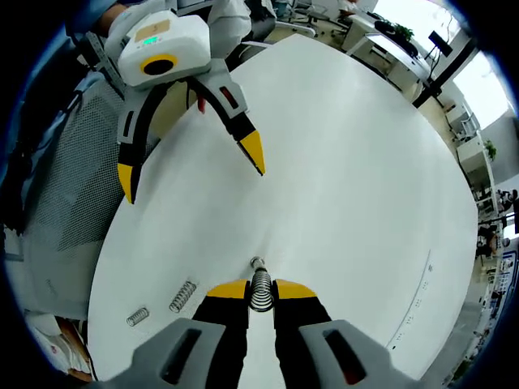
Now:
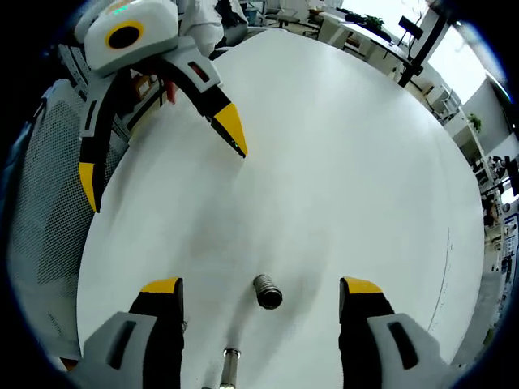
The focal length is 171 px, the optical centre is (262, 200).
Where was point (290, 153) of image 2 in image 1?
[298, 171]
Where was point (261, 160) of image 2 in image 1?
[274, 175]
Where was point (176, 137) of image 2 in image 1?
[203, 145]
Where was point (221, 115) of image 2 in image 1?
[246, 140]
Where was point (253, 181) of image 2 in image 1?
[265, 193]
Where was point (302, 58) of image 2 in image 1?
[323, 71]
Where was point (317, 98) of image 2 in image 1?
[330, 118]
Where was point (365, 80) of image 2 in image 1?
[381, 98]
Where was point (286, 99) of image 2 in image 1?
[302, 118]
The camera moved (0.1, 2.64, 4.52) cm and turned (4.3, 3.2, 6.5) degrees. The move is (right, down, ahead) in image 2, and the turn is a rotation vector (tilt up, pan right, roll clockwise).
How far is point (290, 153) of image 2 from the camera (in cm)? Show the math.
Same point in image 1: (298, 171)
Lens distortion: small
Corrected for the turn = (298, 171) rotated by (-4.3, -3.2, -6.5) degrees = (285, 181)
Shift in y = 181 − 153 = 28 px
Pixels from centre = 181 − 200 = -19 px
Depth = (focal length × move down − pixels from centre × move ahead) / shift = (171 × 2.64 − (-19) × 4.52) / 28 = (451.44 − (-85.88)) / 28 = 537.32 / 28 = 19.2 cm
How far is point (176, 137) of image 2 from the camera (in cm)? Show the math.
Same point in image 1: (203, 145)
Lens distortion: too large to triangulate
Depth ≈ 17.9 cm
